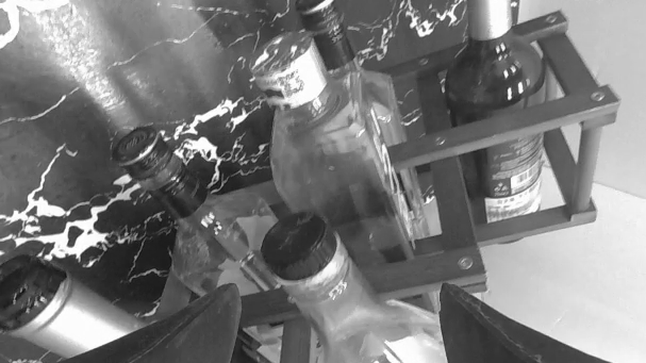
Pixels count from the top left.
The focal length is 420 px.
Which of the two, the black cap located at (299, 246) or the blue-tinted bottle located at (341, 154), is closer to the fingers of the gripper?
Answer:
That's the black cap.
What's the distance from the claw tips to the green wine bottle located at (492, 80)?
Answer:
roughly 23.0 cm
